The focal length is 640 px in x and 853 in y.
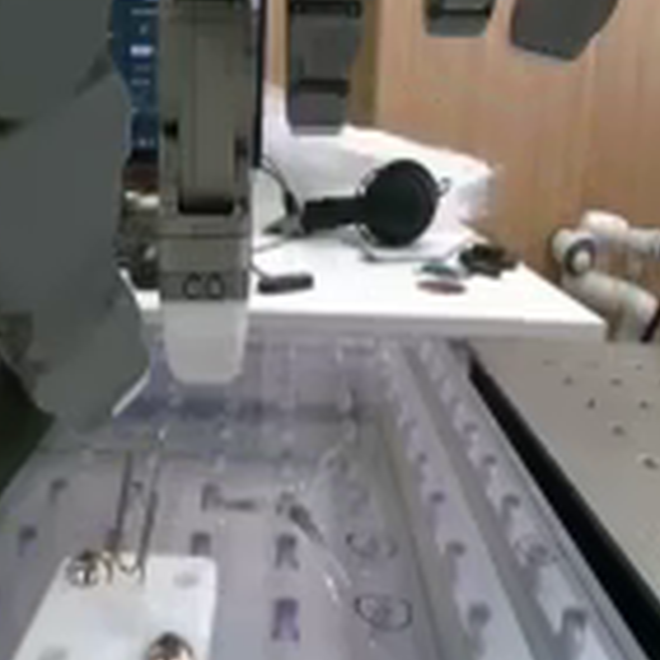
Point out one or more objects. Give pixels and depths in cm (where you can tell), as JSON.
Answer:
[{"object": "clear container", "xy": [344, 550]}, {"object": "paper clip", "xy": [133, 521], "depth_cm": 19.3}, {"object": "metal rail", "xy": [545, 582], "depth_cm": 18.1}]

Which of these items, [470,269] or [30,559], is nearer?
[30,559]

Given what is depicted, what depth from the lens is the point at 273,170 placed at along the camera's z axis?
1032mm

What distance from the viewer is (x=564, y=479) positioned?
0.241m

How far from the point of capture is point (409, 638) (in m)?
0.159

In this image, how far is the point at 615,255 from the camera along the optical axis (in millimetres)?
2619

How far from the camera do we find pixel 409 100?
243.1 centimetres

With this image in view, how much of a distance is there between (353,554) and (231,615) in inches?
1.62

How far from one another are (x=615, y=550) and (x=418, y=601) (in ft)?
0.239

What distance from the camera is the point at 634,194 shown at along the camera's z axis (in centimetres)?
268.5

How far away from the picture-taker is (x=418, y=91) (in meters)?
2.425

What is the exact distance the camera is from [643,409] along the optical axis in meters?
0.298

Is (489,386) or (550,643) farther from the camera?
(489,386)

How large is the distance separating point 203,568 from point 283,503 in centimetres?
4.6

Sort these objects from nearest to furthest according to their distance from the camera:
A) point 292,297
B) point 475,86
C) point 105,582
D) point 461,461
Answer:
point 105,582
point 461,461
point 292,297
point 475,86

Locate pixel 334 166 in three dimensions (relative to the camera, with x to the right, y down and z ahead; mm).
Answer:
(7, -200, 1034)

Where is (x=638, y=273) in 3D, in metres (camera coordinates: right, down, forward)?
(1.287, -0.178, 2.708)

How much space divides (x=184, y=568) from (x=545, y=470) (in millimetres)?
153
